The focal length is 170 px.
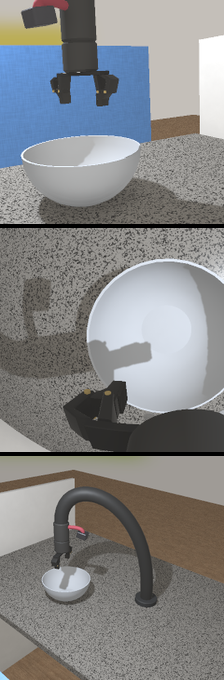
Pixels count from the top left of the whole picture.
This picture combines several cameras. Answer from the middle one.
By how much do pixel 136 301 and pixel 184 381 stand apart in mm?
139

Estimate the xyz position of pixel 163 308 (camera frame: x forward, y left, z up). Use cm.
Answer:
(24.7, -7.5, 4.7)

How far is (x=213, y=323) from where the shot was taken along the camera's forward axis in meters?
0.213

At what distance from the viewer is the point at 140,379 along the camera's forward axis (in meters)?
0.256

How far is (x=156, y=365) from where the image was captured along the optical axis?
0.876 ft

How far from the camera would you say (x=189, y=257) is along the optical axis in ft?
0.713

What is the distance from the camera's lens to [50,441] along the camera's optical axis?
44.0 centimetres

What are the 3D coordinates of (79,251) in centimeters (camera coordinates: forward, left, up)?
(26.2, 6.1, 14.2)

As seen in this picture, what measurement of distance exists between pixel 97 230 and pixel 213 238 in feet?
0.605

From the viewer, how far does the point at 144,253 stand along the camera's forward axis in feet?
0.770

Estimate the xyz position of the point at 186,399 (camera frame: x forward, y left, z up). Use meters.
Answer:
(0.217, -0.099, -0.085)

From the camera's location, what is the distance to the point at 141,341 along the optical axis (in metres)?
0.269

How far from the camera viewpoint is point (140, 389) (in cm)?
24.5

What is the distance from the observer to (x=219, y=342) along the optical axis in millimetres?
210
